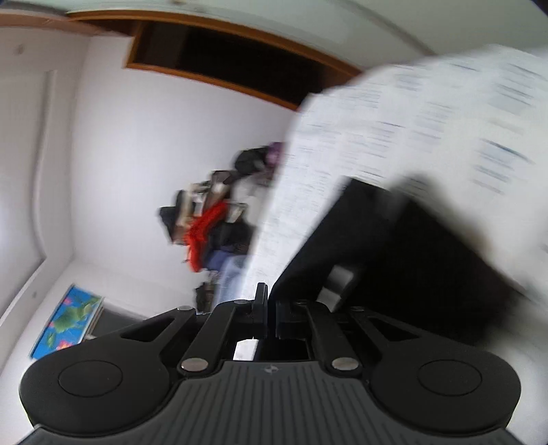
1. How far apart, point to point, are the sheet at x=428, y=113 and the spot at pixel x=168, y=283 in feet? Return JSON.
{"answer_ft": 11.7}
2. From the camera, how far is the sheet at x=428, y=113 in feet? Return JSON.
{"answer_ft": 0.5}
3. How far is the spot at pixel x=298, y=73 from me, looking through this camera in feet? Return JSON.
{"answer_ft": 10.3}
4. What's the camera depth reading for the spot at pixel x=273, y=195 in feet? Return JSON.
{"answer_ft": 2.2}
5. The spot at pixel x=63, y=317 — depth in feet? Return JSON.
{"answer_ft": 7.4}
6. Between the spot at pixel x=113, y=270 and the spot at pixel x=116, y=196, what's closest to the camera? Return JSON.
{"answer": "spot at pixel x=116, y=196"}
